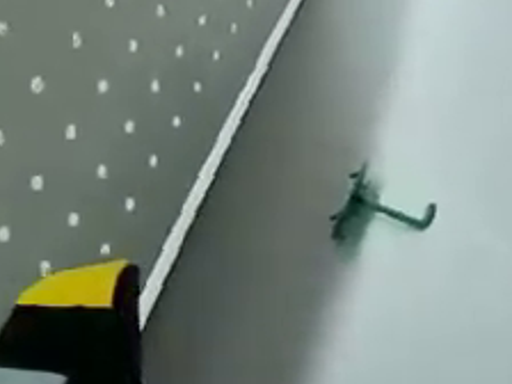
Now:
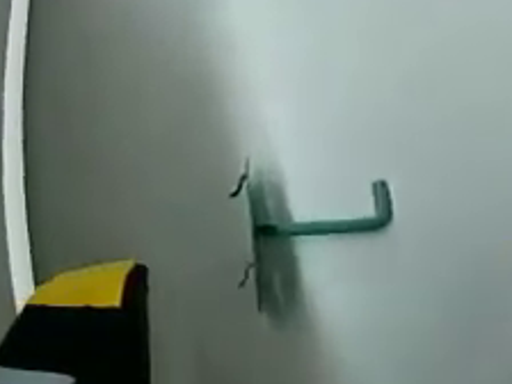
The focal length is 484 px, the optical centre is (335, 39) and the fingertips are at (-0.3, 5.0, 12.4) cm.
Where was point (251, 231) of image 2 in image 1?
[349, 198]
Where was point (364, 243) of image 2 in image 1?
[408, 230]
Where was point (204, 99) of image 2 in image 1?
[359, 122]
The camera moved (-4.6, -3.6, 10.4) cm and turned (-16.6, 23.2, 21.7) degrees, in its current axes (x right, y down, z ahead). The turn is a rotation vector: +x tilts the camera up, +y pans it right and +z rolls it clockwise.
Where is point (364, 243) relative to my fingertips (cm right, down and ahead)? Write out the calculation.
Same point in image 1: (408, 230)
Lens distortion: significant, but it mostly cancels in the depth
Without the rotation = (408, 230) rotated by (16.6, -23.2, -21.7) degrees = (250, 81)
Disparity in y = 81 - 243 = -162 px
Pixels from centre = 81 - 39 = 42 px
Depth = (focal length × move down - pixels from centre × move ahead) / disparity = (484 × (-3.6) - 42 × 10.4) / (-162) = (-1742.4 - 436.8) / (-162) = -2179.2 / (-162) = 13.5 cm
Right of the camera ≈ 0.9 cm
Down from the camera ≈ 6.1 cm
From the fingertips = (right, down, depth) - fingertips = (0.9, 6.1, 13.5) - (-0.3, 5.0, 12.4) = (1.2, 1.1, 1.1) cm
Between the fingers? maybe
